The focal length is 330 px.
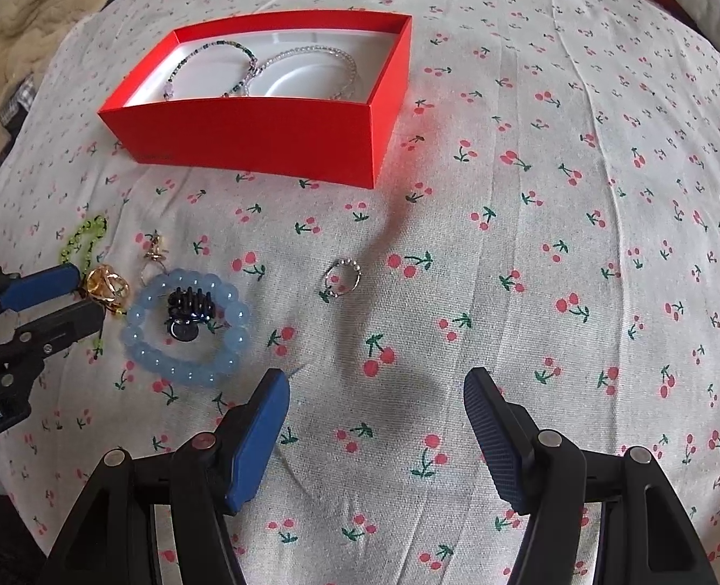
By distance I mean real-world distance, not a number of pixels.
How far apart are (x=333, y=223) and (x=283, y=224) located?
2.5cm

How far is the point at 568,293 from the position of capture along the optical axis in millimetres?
132

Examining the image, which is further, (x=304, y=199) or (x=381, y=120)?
(x=304, y=199)

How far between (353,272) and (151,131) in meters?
0.15

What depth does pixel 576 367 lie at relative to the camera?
124 mm

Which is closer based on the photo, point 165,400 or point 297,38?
point 165,400

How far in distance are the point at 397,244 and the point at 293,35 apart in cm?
15.1

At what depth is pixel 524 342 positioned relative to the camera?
130 mm

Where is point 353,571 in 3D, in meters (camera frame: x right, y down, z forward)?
(-0.005, 0.111, 0.097)

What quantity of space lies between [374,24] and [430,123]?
71mm

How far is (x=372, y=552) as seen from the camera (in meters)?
0.10

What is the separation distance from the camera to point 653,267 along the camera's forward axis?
0.13m

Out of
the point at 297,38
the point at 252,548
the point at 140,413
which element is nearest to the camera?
the point at 252,548

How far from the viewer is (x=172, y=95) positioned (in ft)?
0.51

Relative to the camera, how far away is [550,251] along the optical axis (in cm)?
14.0

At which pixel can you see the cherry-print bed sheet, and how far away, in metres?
(550,247), 0.140 metres

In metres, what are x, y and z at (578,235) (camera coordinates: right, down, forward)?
(0.110, -0.029, 0.140)

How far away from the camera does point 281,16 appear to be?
0.15 m
